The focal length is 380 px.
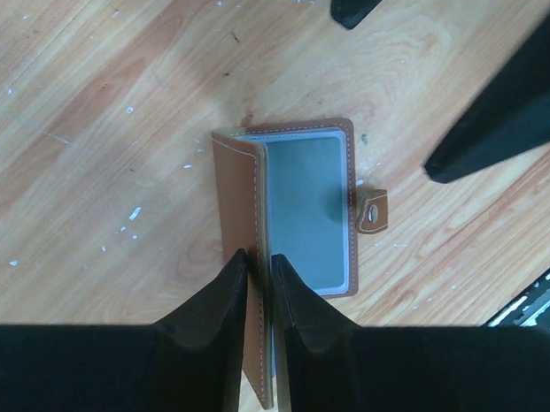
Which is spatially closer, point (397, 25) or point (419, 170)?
point (397, 25)

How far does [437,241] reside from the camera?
0.239 metres

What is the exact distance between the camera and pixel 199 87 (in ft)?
0.637

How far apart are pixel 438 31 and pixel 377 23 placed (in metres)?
0.035

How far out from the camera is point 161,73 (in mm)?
189

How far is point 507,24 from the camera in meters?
0.213

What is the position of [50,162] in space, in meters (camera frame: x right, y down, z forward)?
(-0.114, -0.022, 0.190)

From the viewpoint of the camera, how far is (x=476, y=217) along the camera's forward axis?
0.240 meters

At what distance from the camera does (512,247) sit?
0.249 metres

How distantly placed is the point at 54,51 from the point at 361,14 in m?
0.145

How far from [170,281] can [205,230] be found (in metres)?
0.036

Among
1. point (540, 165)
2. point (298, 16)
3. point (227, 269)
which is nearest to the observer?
point (227, 269)

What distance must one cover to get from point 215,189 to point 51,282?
0.104 metres

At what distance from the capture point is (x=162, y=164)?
20.0 centimetres

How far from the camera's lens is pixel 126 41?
7.22 inches

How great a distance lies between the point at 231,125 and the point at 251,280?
9.6 cm

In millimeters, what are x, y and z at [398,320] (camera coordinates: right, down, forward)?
(80, 74, 248)

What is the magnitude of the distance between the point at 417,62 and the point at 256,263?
15.2 cm

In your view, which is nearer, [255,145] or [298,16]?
[255,145]

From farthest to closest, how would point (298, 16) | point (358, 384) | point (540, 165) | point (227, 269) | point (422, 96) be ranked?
point (540, 165) > point (422, 96) > point (298, 16) > point (227, 269) > point (358, 384)

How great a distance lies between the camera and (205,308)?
0.287ft

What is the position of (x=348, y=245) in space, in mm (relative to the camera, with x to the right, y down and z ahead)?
(42, 23, 224)

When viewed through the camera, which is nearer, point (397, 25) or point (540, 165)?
point (397, 25)
